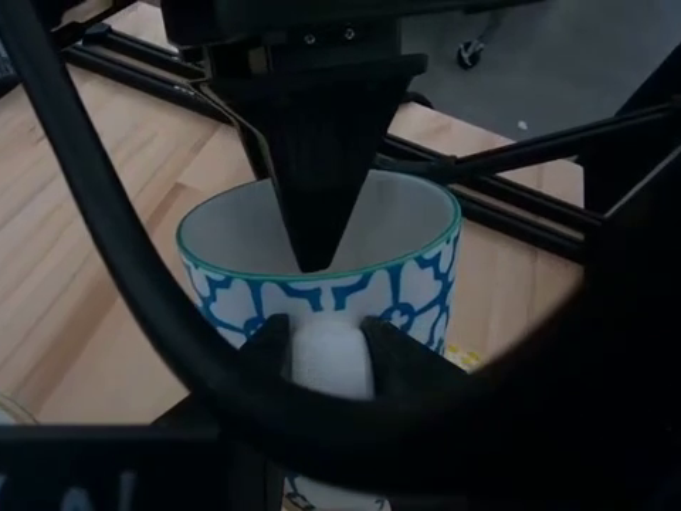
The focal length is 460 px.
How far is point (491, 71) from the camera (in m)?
2.33
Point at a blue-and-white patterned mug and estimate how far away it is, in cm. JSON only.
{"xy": [388, 278], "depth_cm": 9.9}
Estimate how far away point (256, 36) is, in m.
0.11
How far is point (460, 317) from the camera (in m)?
0.46
